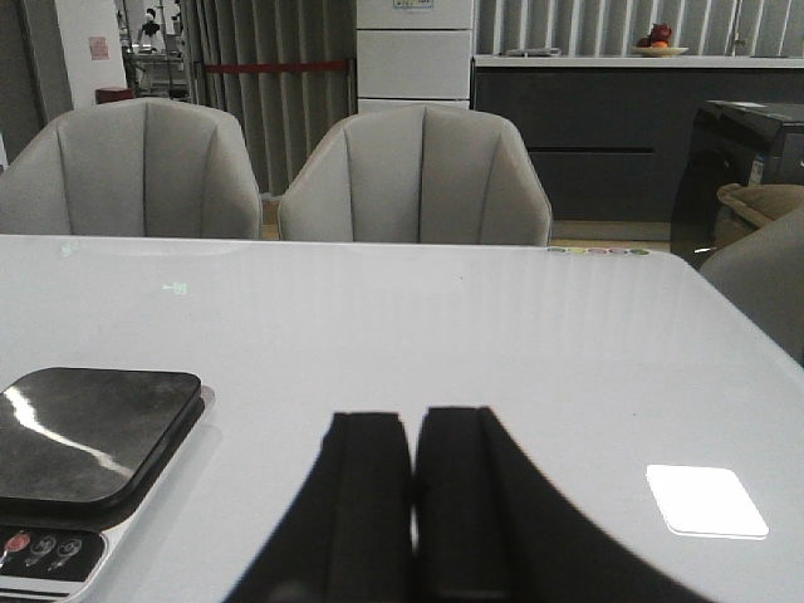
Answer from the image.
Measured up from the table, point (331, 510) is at 21.1 centimetres.
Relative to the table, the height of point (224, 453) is 0.0 centimetres.
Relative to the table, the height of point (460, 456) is 20.7 centimetres.
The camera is 27.4 centimetres above the table.
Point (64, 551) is 2.6 centimetres above the table.
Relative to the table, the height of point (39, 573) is 2.6 centimetres.
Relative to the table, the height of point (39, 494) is 3.9 centimetres.
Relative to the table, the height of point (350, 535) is 21.2 centimetres.
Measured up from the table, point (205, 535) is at 0.0 centimetres.
